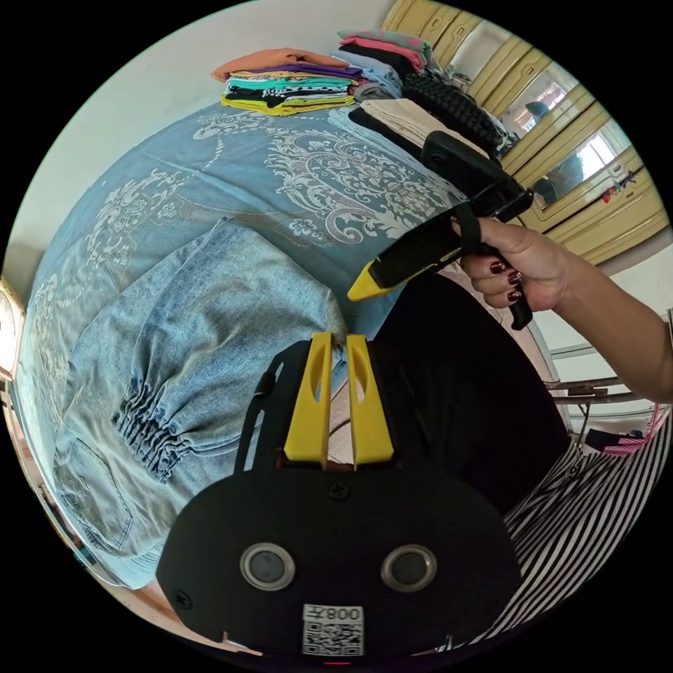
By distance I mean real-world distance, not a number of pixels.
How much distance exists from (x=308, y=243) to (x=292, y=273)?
0.283ft

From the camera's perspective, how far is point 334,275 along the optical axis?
0.942 ft

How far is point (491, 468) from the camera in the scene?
175mm

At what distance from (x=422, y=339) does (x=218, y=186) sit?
495 millimetres

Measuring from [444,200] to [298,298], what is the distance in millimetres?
486

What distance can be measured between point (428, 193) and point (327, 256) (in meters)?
0.36

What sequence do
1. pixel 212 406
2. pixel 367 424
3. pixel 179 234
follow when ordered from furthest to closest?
1. pixel 179 234
2. pixel 212 406
3. pixel 367 424

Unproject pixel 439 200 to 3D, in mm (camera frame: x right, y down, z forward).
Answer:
(257, -366, 390)

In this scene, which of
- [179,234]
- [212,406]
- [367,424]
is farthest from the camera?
[179,234]

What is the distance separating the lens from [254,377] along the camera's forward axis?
0.715 ft

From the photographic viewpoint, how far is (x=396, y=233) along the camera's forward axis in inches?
13.10

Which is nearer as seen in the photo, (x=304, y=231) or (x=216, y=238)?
(x=216, y=238)

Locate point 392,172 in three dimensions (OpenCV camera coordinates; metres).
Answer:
(0.133, -0.435, 0.379)

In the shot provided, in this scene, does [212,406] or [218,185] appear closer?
[212,406]

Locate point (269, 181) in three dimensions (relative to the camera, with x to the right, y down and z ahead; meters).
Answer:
(-0.144, -0.331, 0.307)

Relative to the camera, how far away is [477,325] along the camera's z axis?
9.97 inches

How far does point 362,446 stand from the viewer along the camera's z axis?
0.07m

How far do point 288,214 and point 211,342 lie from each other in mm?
252

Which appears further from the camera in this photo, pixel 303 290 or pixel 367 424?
pixel 303 290

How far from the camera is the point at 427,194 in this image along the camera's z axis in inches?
15.18

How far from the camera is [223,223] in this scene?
0.782 feet

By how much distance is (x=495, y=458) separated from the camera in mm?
177
